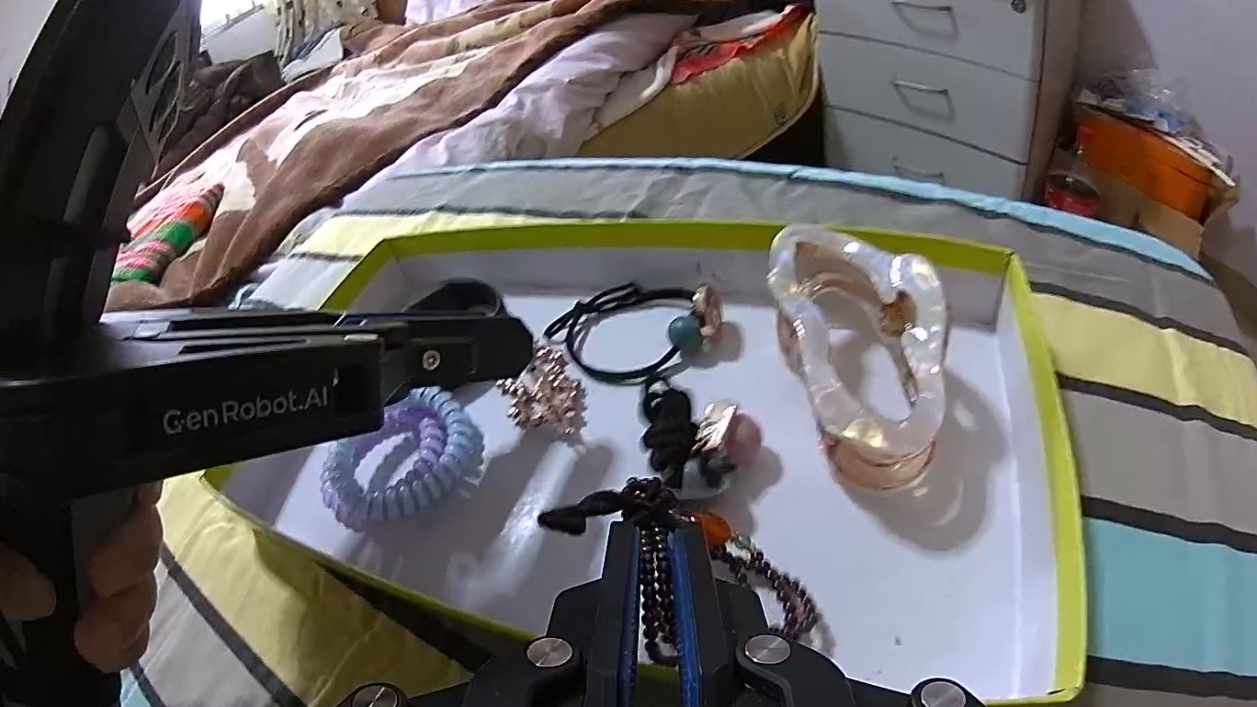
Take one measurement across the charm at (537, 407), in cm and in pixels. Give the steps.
Real size ≈ 2.7 cm
Edge pixels: (518, 427), (571, 374)
Size in the image = sqrt((571 - 518)^2 + (427 - 374)^2) = 75 px
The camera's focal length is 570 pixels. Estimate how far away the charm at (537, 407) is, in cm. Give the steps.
Depth = focal length * real size / size in the image = 570 * 2.7 / 75 = 20.5 cm
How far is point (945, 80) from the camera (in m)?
0.68
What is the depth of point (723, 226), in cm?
20.0
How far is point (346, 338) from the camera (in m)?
0.10
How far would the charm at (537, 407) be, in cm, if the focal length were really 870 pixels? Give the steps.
Depth = focal length * real size / size in the image = 870 * 2.7 / 75 = 31.3 cm
